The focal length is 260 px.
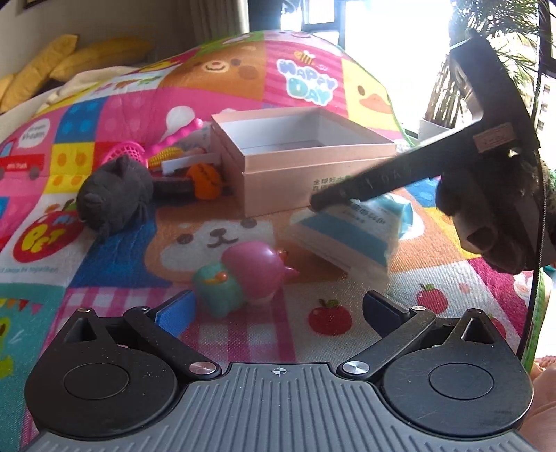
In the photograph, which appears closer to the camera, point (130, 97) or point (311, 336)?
point (311, 336)

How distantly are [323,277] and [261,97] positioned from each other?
36.8 centimetres

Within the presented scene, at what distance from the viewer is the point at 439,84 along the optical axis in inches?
51.14

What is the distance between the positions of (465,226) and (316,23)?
316.0 cm

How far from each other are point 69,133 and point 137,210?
0.282 metres

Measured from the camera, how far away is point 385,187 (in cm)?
14.0

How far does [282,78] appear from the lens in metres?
0.451

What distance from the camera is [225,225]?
25.5 centimetres

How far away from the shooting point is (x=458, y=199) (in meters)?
0.137

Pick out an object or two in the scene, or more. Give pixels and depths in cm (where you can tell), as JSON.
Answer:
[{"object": "orange toy", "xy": [205, 181], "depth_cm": 28.6}, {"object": "dark grey plush cat", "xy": [115, 194], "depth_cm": 21.1}, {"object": "blue-and-white tissue pack", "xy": [351, 236]}, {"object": "pink-and-teal toy", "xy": [243, 274], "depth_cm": 15.9}]

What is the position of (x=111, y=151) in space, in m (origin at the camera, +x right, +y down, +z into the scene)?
(-0.223, -0.103, 0.285)

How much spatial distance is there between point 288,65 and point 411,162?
0.448 meters

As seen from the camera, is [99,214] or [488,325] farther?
[99,214]

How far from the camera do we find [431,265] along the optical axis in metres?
0.212

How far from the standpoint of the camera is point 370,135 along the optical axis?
325 millimetres

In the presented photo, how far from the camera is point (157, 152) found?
0.955 feet

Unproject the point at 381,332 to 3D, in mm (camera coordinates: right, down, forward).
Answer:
(49, 49, 110)

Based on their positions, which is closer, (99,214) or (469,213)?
(469,213)
